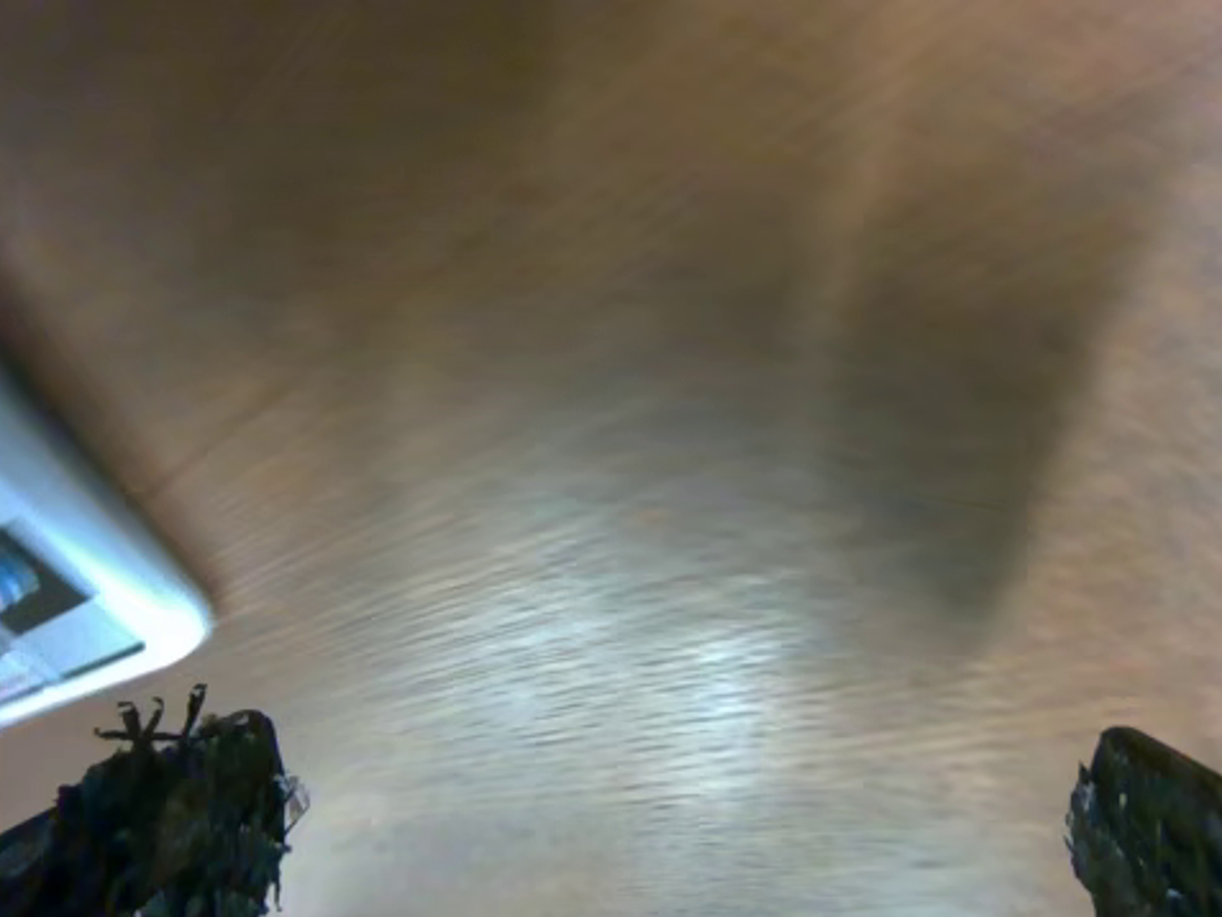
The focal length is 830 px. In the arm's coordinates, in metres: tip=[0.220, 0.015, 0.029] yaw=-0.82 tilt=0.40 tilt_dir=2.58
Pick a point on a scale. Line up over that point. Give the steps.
Scale: at (42, 603)
Spot straight below the gripper: (796, 562)
Error right in the picture ~ -0.184 m
Error up in the picture ~ -0.057 m
Picture right, in the arm's axes = (cos(yaw), sin(yaw)) = (cos(-0.82), sin(-0.82)) = (0.682, -0.731)
Picture up, in the arm's axes = (-sin(yaw), cos(yaw)) = (0.731, 0.682)
Move = error right * picture right + error up * picture up = -0.184 * (0.682, -0.731) + (-0.057) * (0.731, 0.682) = (-0.167, 0.096) m
Goal = tip + move = (0.220, 0.015) + (-0.167, 0.096) = (0.053, 0.111) m
Length of the move = sqrt((-0.167)**2 + 0.096**2) = 0.193 m
Lined up before the move (within 0.02 m)? 0.193 >= 0.02, so no
